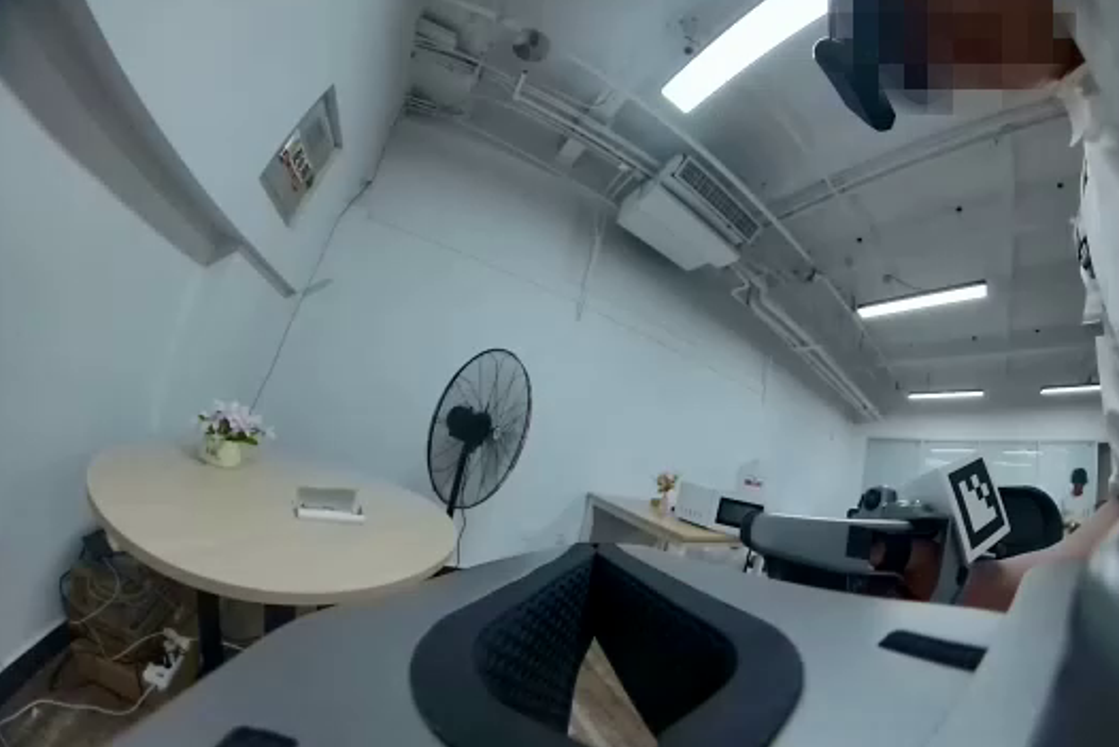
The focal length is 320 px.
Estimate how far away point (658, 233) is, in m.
2.574
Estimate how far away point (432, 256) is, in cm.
201.9
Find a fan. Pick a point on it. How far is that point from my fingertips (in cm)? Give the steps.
Where the fingertips would meet: pixel (610, 528), depth ≈ 11.0 cm
Fan: pixel (477, 428), depth ≈ 153.1 cm
Forward = object depth − fingertip depth = 153.1 − 11.0 = 142.1 cm
Right of the fingertips ≈ -55.6 cm
Down from the fingertips ≈ 18.0 cm
Straight-line distance = √(forward² + right² + down²) = √(142.1² + (-55.6)² + 18.0²) = 153.6 cm
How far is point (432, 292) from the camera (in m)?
2.015
